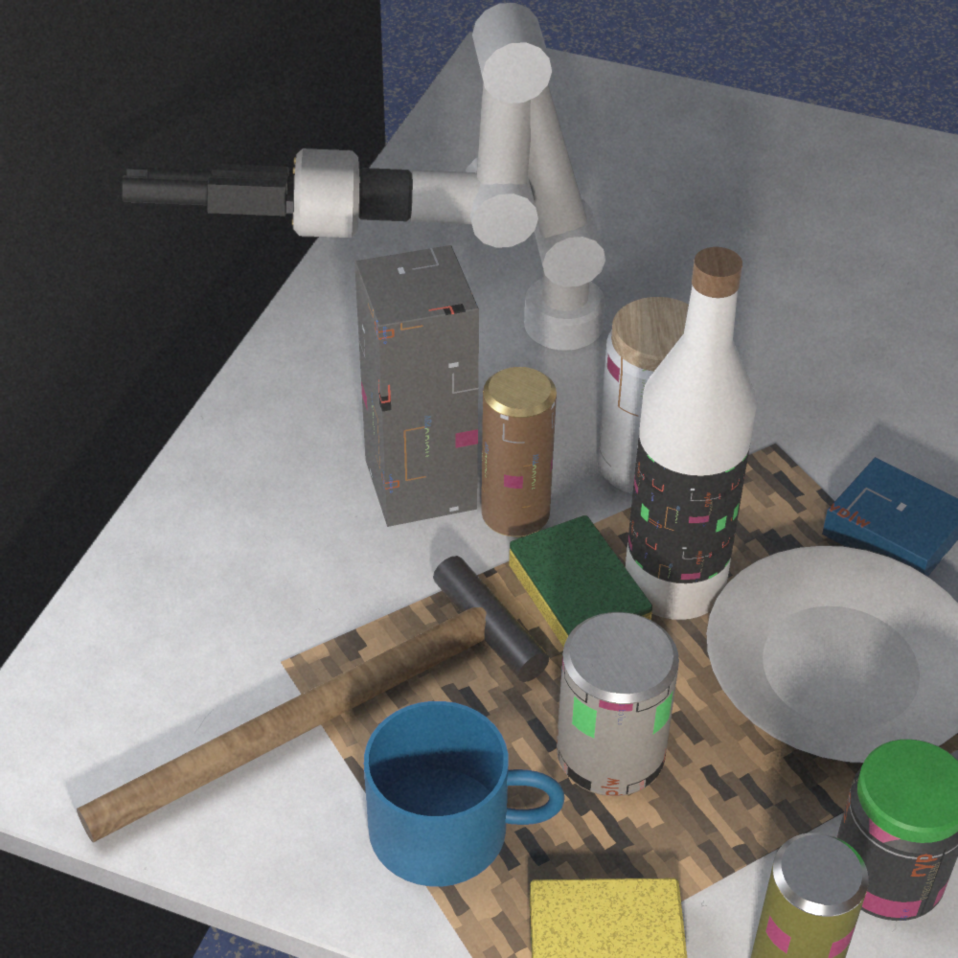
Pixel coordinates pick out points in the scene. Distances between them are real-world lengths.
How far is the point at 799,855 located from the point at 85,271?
0.770m

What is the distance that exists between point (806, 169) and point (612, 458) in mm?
483

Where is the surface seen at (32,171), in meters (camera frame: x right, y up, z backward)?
(-0.336, 0.231, -1.290)

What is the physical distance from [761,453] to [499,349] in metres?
0.244

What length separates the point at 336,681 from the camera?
1183 mm

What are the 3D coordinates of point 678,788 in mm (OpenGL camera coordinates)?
(134, -208, -1154)

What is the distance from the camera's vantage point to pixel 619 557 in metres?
1.300

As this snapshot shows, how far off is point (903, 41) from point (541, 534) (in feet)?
8.647

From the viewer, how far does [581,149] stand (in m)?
1.675

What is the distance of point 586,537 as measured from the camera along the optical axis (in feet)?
4.194

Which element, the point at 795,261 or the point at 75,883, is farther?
the point at 75,883

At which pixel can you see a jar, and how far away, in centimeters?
[904,827], 101.6 centimeters

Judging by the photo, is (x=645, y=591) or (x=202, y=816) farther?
(x=645, y=591)

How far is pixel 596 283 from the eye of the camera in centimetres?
153.2

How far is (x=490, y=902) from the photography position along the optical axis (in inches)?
42.99

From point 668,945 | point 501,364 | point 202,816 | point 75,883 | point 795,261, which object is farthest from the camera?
point 75,883

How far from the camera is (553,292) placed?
1440mm

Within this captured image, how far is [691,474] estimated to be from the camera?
115.0 cm
